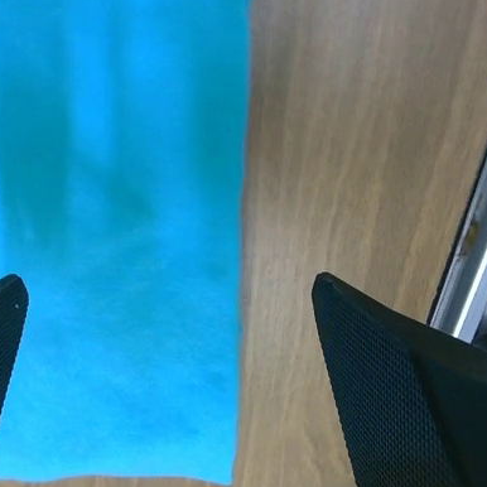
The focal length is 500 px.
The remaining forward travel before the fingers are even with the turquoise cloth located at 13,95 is 6 cm.
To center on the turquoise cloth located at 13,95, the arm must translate left.
